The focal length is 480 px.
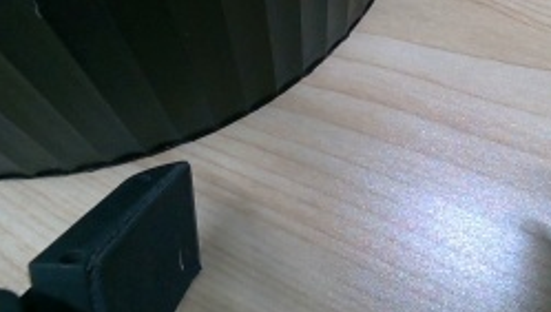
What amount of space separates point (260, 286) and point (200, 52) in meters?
0.048

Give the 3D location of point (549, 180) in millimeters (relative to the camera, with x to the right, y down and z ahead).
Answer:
(63, 6, 102)

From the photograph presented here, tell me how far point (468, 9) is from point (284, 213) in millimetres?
78

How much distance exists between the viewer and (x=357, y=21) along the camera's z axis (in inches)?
5.02

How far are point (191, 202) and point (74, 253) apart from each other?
0.027m

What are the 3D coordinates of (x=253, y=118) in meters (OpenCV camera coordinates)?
(-0.005, -0.009, 0.119)

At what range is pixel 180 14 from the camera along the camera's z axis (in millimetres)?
84

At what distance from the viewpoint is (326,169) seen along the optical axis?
0.110 meters

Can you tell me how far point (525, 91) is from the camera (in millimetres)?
114

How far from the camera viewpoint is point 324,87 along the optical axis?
12.1 cm

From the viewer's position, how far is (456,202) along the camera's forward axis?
0.102 meters

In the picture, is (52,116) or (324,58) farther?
(324,58)

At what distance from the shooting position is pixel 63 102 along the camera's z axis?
0.093 metres

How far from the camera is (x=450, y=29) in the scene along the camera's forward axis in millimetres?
126

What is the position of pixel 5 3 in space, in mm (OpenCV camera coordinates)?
(-37, -21, 72)

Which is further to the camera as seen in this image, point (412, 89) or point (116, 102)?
point (412, 89)

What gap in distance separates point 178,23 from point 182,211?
0.032 meters

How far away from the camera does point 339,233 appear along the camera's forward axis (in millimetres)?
102

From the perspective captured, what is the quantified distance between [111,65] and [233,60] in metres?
0.024

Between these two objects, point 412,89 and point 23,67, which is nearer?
point 23,67
